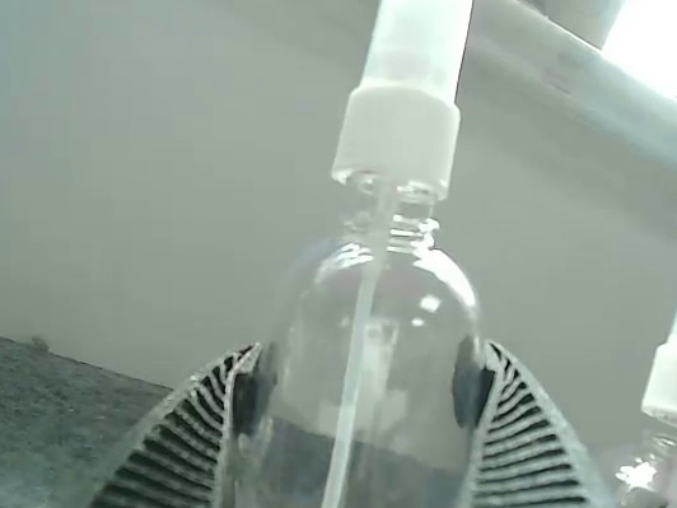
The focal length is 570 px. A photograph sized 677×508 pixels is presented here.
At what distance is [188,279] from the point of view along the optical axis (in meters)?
0.458

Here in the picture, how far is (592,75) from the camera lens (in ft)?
1.450

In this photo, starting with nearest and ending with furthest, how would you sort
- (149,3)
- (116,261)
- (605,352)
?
(149,3)
(116,261)
(605,352)

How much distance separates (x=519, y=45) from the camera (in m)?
0.427

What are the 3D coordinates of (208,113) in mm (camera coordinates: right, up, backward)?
(-97, 104, -428)

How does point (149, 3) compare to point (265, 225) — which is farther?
point (265, 225)

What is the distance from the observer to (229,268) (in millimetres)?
461

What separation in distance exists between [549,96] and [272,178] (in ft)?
0.756

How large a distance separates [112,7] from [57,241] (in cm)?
17.4

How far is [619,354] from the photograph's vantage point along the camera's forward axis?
54.5cm

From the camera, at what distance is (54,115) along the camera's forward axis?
41.1 centimetres

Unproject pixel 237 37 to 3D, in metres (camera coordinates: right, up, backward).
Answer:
(-0.073, 0.157, -0.415)

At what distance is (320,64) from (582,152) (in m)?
0.233

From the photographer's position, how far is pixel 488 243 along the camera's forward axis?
496 mm

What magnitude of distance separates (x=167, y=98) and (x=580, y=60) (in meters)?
0.312

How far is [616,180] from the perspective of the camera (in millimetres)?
492

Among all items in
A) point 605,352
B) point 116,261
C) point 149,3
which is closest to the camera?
point 149,3

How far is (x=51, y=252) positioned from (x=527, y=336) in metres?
0.407

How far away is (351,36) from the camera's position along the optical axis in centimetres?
42.4

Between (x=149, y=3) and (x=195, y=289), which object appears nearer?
(x=149, y=3)

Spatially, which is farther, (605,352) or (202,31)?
(605,352)

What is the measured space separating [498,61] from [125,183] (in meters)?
0.298

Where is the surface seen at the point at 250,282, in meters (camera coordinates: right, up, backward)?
(-0.072, -0.023, -0.467)
